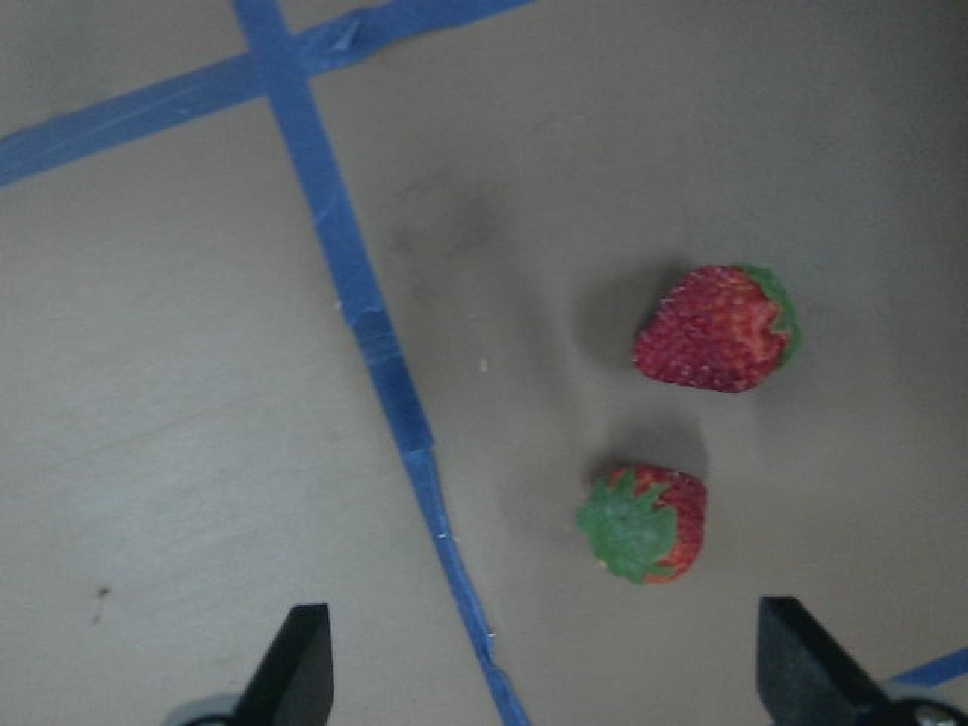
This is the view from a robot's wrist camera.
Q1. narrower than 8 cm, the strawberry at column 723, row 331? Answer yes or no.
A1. Yes.

